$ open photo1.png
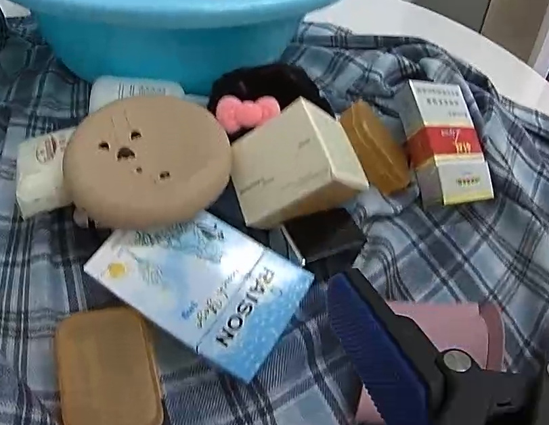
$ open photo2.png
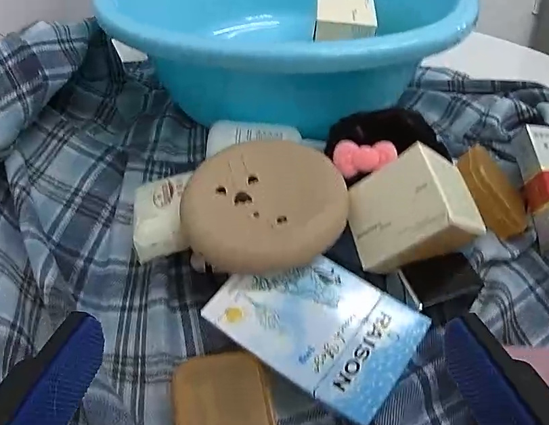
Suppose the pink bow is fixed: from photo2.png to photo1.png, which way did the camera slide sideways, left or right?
right
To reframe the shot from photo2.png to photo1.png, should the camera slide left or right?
right
